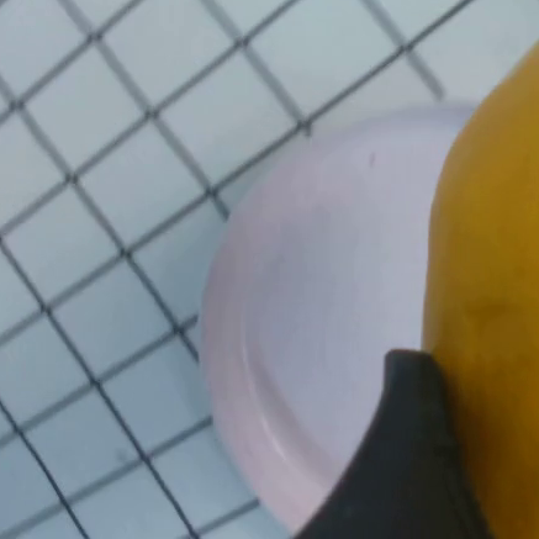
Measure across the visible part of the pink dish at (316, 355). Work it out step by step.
Physical size ≈ 14.9 cm
Edges: (270, 511), (354, 125)
Size in pixels = √((354 − 270)² + (511 − 125)²) = 395 px
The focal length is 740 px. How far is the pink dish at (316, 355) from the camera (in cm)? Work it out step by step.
Distance from the camera = focal length × physical size ÷ size in pixels = 740 × 14.9 ÷ 395 = 27.9 cm
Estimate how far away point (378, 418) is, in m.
0.089
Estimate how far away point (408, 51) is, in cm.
26.0
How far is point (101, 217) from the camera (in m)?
0.309
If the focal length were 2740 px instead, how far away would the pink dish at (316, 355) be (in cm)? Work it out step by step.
Distance from the camera = focal length × physical size ÷ size in pixels = 2740 × 14.9 ÷ 395 = 103.4 cm
